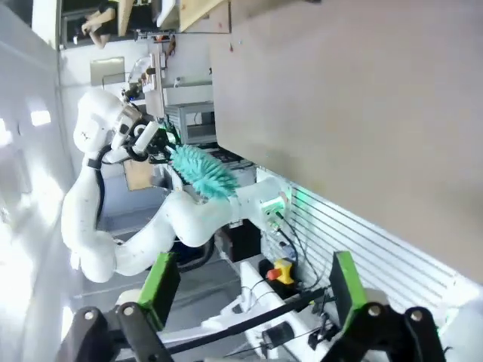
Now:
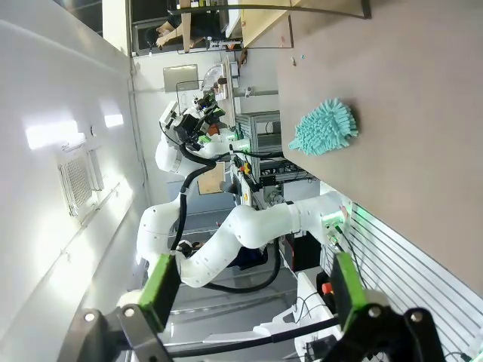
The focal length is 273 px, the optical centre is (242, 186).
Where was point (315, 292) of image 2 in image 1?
[262, 280]
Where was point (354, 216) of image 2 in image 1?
[294, 200]
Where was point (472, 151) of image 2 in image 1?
[426, 129]
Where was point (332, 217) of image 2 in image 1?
[272, 203]
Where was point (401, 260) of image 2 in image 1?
[348, 241]
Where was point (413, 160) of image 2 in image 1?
[362, 140]
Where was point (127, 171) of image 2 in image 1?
[55, 171]
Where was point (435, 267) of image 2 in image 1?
[385, 244]
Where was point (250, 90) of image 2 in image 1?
[179, 80]
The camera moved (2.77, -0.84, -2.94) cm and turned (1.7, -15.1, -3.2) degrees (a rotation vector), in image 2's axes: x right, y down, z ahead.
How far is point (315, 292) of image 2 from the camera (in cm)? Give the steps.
Match in image 1: (262, 280)
Lens distortion: too large to triangulate
Depth ≈ 102.3 cm
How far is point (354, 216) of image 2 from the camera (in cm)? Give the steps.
Match in image 1: (294, 200)
Lens distortion: too large to triangulate
Depth ≈ 85.5 cm
